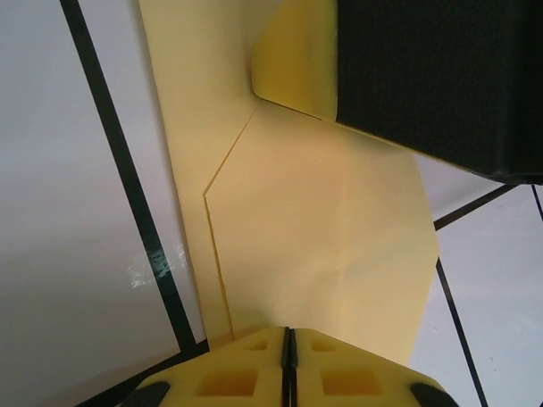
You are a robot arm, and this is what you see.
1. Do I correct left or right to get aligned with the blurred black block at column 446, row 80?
Easy: right.
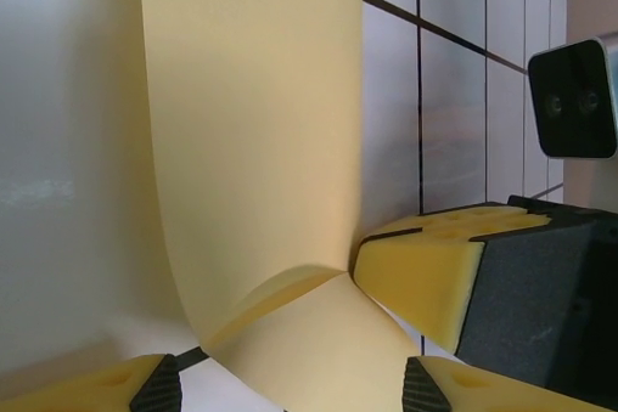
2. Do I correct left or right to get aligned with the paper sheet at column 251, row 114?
Easy: left.
